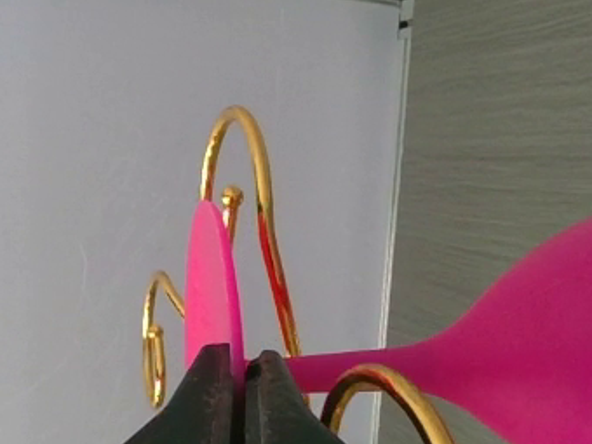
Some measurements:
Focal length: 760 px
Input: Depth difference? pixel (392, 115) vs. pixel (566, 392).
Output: 64.9 cm
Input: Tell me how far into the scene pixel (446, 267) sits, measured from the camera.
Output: 68.6 cm
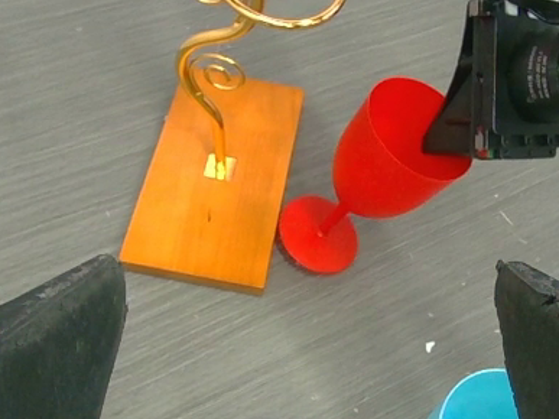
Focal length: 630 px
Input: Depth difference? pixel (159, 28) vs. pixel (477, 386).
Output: 31.4 cm
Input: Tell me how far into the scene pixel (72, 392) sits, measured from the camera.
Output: 12.1 cm
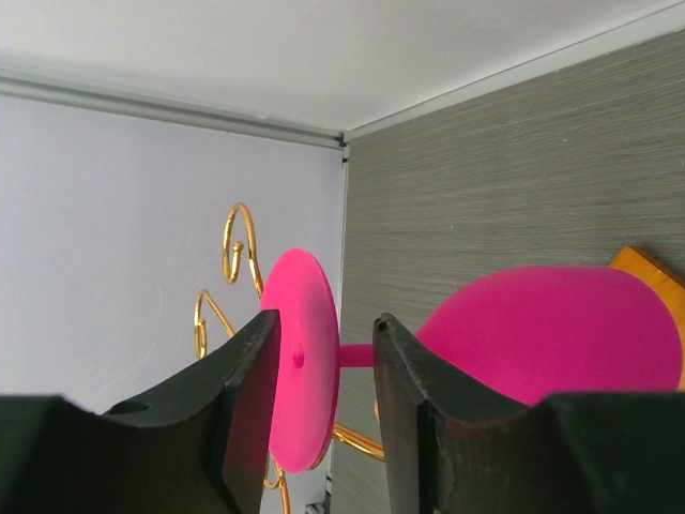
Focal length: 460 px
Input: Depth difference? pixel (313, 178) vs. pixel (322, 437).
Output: 75.0 cm
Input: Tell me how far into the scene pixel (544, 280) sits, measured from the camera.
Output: 20.5 cm
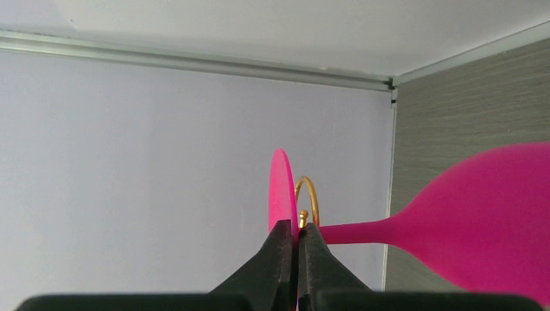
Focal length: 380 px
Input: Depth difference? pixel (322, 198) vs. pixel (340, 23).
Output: 29.8 cm
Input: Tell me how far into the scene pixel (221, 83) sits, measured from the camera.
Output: 77.7 cm
